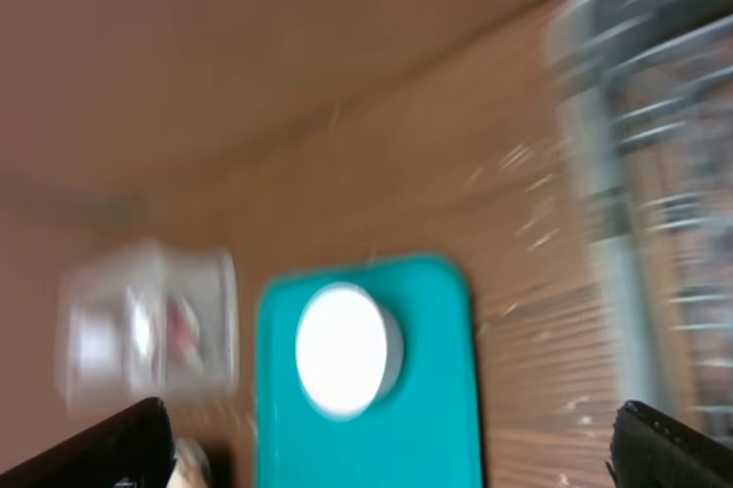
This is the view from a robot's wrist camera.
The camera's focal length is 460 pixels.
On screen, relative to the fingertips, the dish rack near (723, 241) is higher.
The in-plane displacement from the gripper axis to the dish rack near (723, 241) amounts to 0.223 m to the right and 0.049 m down.
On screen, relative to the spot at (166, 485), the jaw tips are higher.
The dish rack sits 0.308 m from the camera.
